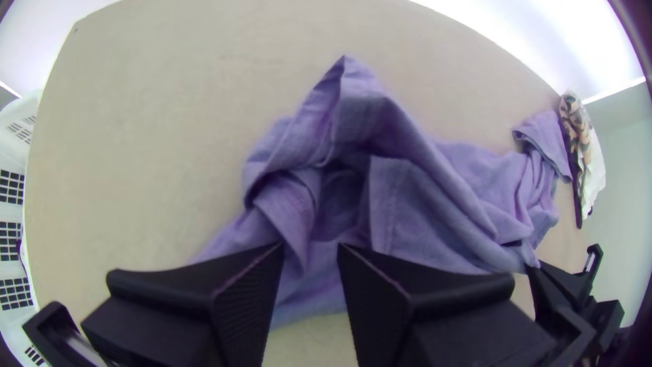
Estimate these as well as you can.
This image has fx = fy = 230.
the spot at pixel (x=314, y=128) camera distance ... 12 cm
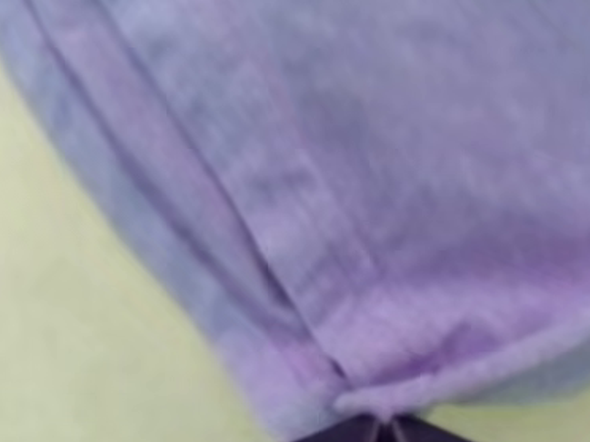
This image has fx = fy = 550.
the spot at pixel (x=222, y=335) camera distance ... 13 cm
